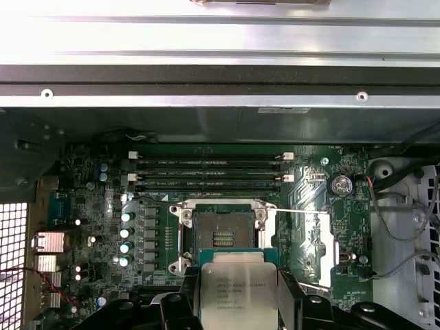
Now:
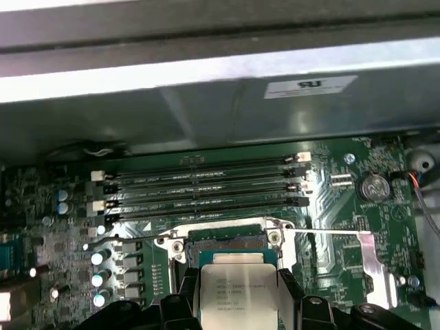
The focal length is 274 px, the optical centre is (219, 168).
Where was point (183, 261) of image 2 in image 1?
[190, 226]
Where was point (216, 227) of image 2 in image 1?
[217, 203]
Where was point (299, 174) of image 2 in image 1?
[284, 169]
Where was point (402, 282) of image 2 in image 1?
[353, 258]
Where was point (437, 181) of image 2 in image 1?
[394, 186]
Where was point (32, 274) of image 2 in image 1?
[77, 223]
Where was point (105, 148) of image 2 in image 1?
[141, 135]
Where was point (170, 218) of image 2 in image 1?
[182, 192]
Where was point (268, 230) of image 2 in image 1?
[256, 209]
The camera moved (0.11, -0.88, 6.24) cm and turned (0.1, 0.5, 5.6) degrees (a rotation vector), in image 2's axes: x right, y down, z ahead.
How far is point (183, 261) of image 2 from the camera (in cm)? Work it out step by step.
Match in image 1: (190, 226)
Lens distortion: small
With the camera's turn undone = (190, 226) rotated by (-0.1, -0.5, -5.6) degrees = (193, 229)
Parallax in y = 229 - 261 = -32 px
Pixels from centre = 229 - 168 = 61 px
Depth = (focal length · move down - pixels from centre · move ahead) / parallax = (274 · (-0.88) - 61 · 6.24) / (-32) = (-241.12 - 380.64) / (-32) = -621.76 / (-32) = 19.4 cm
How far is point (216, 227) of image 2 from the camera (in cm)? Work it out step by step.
Match in image 1: (217, 203)
Lens distortion: small
With the camera's turn undone = (217, 203) rotated by (-0.1, -0.5, -5.6) degrees = (218, 204)
Parallax in y = 204 - 227 = -23 px
Pixels from centre = 204 - 168 = 36 px
Depth = (focal length · move down - pixels from centre · move ahead) / parallax = (274 · (-0.88) - 36 · 6.24) / (-23) = (-241.12 - 224.64) / (-23) = -465.76 / (-23) = 20.3 cm
